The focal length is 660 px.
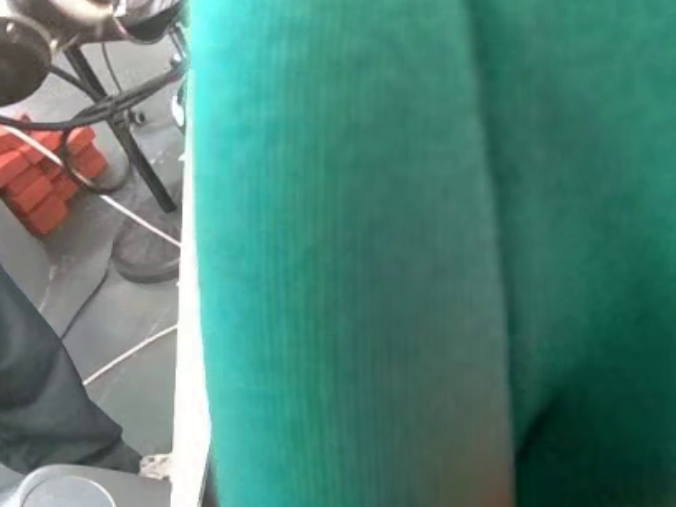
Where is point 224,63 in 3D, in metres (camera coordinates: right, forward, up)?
(-0.009, 0.052, 0.015)

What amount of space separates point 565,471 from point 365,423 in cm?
2.4

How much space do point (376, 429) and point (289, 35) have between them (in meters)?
0.03

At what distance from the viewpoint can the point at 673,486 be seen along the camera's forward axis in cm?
6.5

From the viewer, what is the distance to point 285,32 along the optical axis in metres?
0.05

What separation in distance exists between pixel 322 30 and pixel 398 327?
0.080 feet

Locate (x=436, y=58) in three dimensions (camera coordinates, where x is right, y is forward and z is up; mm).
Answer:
(8, 51, 16)

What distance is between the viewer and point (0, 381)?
0.81 metres

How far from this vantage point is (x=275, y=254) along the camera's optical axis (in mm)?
53

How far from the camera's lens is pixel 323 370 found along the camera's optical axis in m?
0.05

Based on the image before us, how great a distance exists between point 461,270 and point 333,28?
0.02m

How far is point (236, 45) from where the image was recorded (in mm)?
52

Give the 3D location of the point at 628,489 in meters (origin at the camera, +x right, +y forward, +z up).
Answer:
(0.029, 0.065, -0.023)

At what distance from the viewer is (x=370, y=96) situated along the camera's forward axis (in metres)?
0.05

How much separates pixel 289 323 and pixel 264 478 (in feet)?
0.04

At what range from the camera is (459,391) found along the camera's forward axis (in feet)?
0.18

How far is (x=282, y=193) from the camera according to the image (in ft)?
0.17
